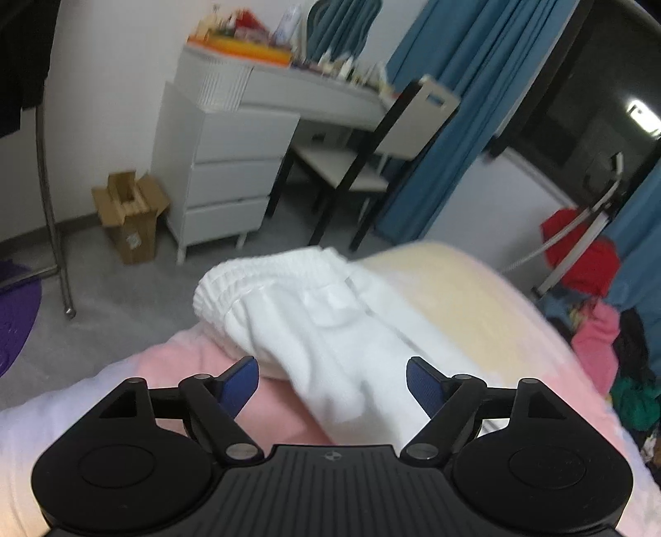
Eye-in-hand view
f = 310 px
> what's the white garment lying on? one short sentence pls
It's lying on the bed.
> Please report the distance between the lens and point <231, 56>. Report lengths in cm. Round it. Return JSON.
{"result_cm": 72}
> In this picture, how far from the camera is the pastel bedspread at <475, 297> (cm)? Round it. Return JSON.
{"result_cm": 55}
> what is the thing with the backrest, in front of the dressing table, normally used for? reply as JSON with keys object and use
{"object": "chair", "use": "sitting on"}
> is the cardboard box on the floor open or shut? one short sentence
The cardboard box is open.
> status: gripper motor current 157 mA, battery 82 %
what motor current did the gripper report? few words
157 mA
